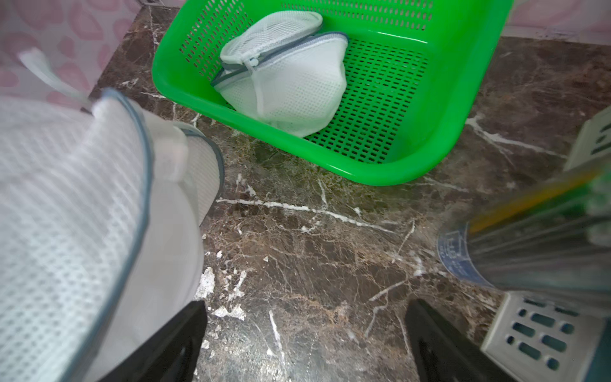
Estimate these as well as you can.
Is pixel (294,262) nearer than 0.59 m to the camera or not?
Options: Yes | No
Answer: Yes
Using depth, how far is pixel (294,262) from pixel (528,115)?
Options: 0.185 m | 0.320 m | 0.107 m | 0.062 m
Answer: 0.320 m
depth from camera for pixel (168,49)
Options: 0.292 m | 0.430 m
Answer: 0.292 m
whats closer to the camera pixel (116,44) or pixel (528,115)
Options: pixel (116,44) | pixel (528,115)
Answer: pixel (528,115)
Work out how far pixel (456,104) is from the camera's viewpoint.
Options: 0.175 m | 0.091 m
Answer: 0.175 m
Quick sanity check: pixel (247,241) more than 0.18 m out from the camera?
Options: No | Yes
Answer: Yes
